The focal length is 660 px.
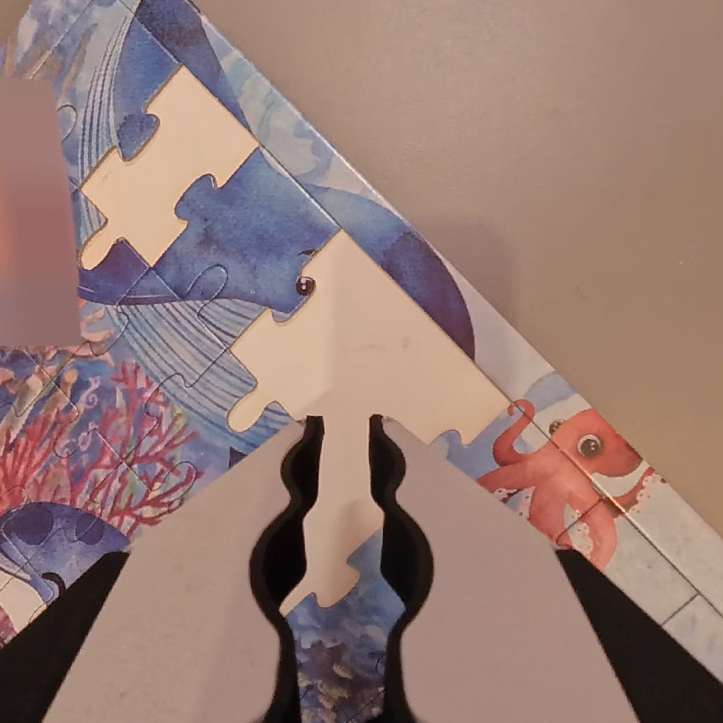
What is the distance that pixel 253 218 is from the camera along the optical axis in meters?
0.200

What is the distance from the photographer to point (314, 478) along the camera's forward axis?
0.417 ft

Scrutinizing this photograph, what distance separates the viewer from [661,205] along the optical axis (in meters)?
0.181

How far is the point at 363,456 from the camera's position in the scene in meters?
0.185

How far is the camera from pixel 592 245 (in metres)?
0.183

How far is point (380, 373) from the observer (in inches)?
7.40

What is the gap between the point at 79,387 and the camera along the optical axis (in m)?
0.204

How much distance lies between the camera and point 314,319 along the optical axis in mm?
193

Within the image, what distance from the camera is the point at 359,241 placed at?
194 mm
